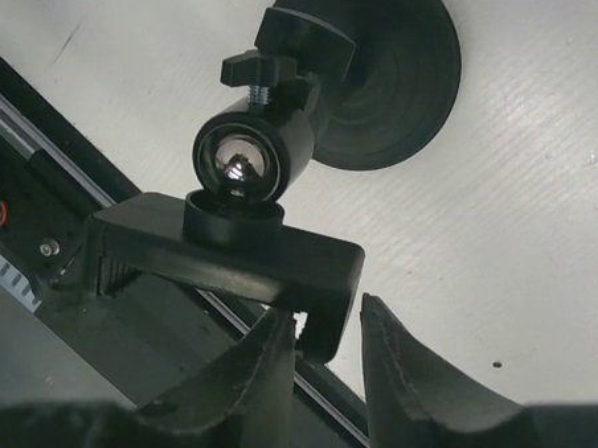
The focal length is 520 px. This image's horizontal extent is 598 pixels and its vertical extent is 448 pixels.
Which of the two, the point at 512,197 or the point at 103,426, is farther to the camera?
the point at 512,197

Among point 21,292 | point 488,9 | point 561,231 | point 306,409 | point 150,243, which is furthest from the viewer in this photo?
point 21,292

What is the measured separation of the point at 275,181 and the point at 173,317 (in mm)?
290

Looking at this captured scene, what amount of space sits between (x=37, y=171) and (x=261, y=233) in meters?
0.293

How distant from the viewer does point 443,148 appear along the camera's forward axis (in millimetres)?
293

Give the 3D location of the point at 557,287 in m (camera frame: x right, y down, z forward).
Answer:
(0.159, 0.039, 0.305)

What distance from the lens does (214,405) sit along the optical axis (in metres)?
0.073

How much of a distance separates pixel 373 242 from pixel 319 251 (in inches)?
7.50

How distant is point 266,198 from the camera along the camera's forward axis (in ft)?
0.451

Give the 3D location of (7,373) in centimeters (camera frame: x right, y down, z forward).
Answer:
(-27.1, 14.0, 49.0)

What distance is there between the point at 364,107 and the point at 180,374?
0.870 ft

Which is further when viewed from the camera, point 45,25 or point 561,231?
point 45,25

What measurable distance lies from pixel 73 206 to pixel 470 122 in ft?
0.904

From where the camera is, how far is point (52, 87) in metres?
0.352

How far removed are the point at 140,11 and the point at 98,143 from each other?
0.095m

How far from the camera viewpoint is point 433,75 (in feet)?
0.885

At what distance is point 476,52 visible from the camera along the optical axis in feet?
0.880

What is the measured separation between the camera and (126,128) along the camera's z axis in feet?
1.144

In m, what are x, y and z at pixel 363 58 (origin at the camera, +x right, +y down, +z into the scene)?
(0.035, -0.088, 0.276)

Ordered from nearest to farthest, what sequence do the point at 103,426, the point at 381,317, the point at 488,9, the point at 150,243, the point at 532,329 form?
the point at 103,426
the point at 381,317
the point at 150,243
the point at 488,9
the point at 532,329

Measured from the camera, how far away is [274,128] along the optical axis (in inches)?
5.19

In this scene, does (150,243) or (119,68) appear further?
(119,68)

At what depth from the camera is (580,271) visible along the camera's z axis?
29.7 centimetres
